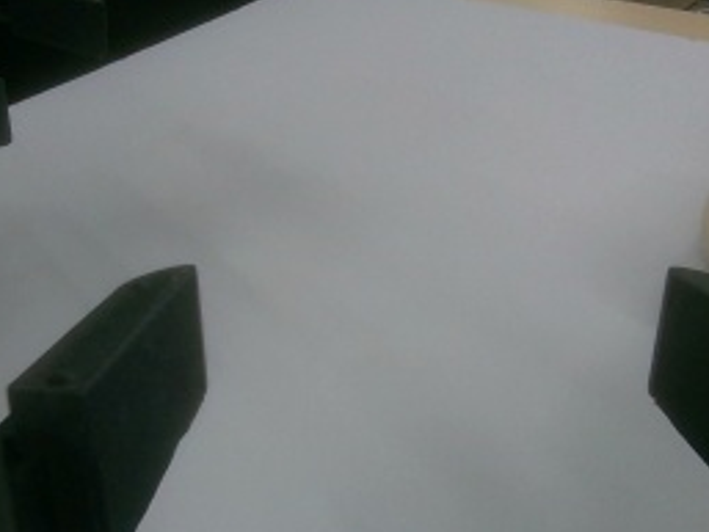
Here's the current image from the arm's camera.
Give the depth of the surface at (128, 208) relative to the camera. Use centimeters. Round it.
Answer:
Roughly 35 cm.
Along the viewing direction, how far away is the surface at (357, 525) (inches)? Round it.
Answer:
Roughly 8 in from the viewpoint.
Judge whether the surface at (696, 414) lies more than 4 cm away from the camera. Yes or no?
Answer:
yes
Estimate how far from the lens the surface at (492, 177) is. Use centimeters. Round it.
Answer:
Approximately 32 cm.
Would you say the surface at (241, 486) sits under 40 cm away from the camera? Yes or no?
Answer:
yes
